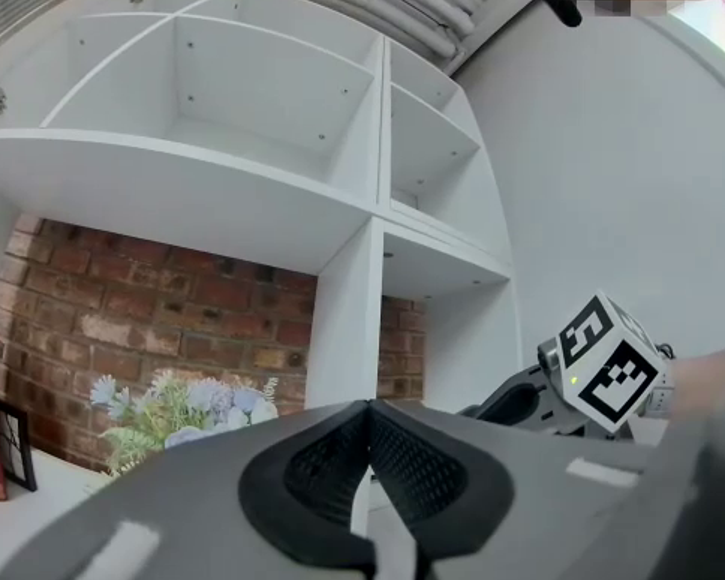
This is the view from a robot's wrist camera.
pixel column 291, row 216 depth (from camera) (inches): 10.0
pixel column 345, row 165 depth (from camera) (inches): 13.7
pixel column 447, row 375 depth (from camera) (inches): 17.0
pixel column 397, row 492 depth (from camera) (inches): 3.1
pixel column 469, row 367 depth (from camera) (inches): 15.2
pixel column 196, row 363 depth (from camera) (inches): 14.5
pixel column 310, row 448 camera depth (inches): 2.5
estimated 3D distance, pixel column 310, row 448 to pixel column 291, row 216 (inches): 9.6
